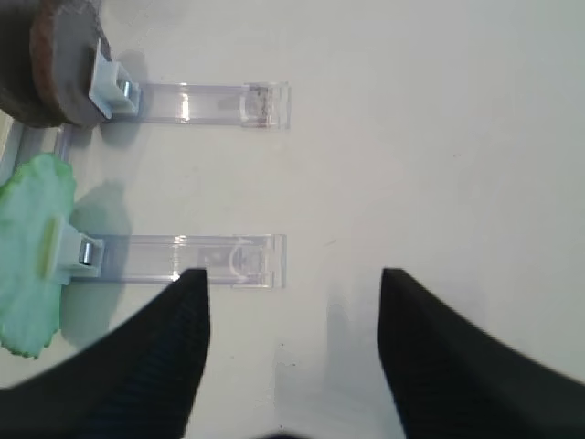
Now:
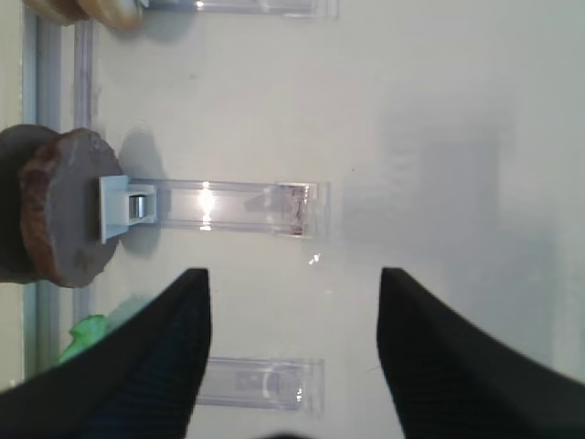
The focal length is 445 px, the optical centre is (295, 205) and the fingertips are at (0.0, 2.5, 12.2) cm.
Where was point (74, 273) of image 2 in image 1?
[63, 94]
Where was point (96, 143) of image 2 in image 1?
[98, 26]
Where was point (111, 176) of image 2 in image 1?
[105, 55]
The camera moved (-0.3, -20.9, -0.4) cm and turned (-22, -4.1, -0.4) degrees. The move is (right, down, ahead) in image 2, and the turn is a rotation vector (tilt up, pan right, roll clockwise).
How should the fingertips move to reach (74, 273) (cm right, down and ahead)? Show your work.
Match in image 1: (63, 94)
Lens distortion: small
Without the rotation = (63, 94) rotated by (22, 4.1, 0.4) degrees = (64, -111)
Shift in y = -111 - 273 = -384 px
Pixels from centre = -111 - 205 = -316 px
Depth = (focal length · move down - pixels from centre · move ahead) / shift = (445 · (-20.9) - (-316) · (-0.4)) / (-384) = (-9300.5 - 126.4) / (-384) = -9426.9 / (-384) = 24.5 cm
Right of the camera = (x - centre x) · depth / focal length = (74 - 295) · 24.5 / 445 = -12.2 cm
Down from the camera = (y - centre y) · depth / focal length = (273 - 205) · 24.5 / 445 = 3.7 cm
Offset = (right, down, depth) - fingertips = (-12.2, 3.7, 24.5) - (0.0, 2.5, 12.2) = (-12.2, 1.2, 12.3) cm
Between the fingers? no
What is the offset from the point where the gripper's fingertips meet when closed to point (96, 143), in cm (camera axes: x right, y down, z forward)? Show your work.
Match in image 1: (98, 26)
Lens distortion: small
Without the rotation = (98, 26) rotated by (22, 4.1, 0.4) degrees = (89, -213)
Shift in y = -213 - 143 = -356 px
Pixels from centre = -213 - 205 = -418 px
Depth = (focal length · move down - pixels from centre · move ahead) / shift = (445 · (-20.9) - (-418) · (-0.4)) / (-356) = (-9300.5 - 167.2) / (-356) = -9467.7 / (-356) = 26.6 cm
Right of the camera = (x - centre x) · depth / focal length = (96 - 295) · 26.6 / 445 = -11.9 cm
Down from the camera = (y - centre y) · depth / focal length = (143 - 205) · 26.6 / 445 = -3.7 cm
Offset = (right, down, depth) - fingertips = (-11.9, -3.7, 26.6) - (0.0, 2.5, 12.2) = (-11.9, -6.2, 14.4) cm
Between the fingers? no
